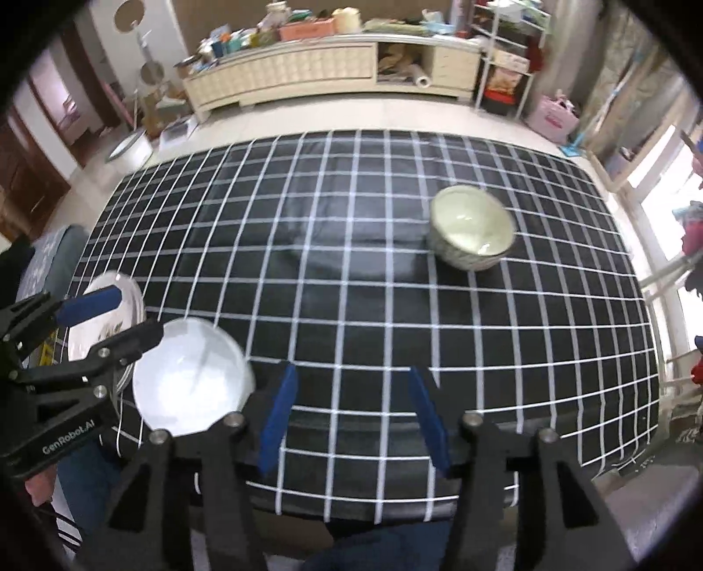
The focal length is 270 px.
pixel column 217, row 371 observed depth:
243 millimetres
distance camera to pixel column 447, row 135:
420 millimetres
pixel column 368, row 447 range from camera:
239 millimetres
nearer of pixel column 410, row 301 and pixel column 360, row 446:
pixel column 360, row 446
